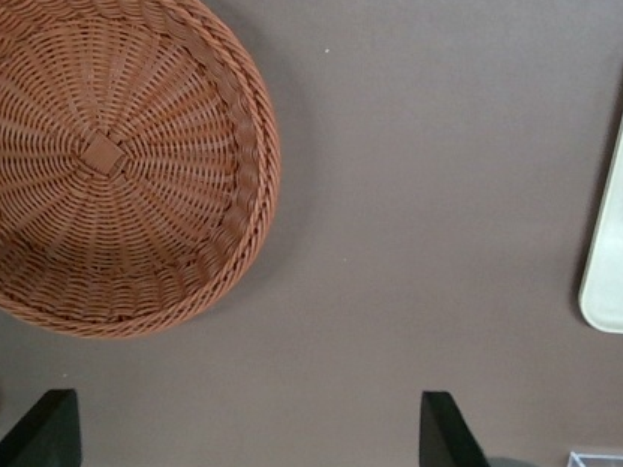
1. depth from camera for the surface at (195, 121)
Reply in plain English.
Judging by eye, the surface at (195, 121) is 18.6 inches from the camera.
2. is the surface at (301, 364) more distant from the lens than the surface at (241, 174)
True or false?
True.
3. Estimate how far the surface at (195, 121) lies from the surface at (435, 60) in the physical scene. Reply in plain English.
The straight-line distance between the surface at (435, 60) and the surface at (195, 121) is 8.0 inches.
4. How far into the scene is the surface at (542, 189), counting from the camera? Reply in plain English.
The depth of the surface at (542, 189) is 20.1 inches.
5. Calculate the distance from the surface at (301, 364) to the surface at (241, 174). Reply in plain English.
The real-world distance between the surface at (301, 364) and the surface at (241, 174) is approximately 7.7 inches.
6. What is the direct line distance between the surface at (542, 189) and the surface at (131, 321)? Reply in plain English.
The distance of the surface at (542, 189) from the surface at (131, 321) is about 14.5 inches.
